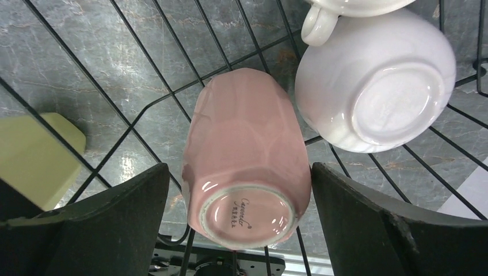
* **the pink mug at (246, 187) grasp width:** 6.4 cm
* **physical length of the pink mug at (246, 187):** 11.1 cm
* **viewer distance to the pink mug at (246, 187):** 10.7 cm
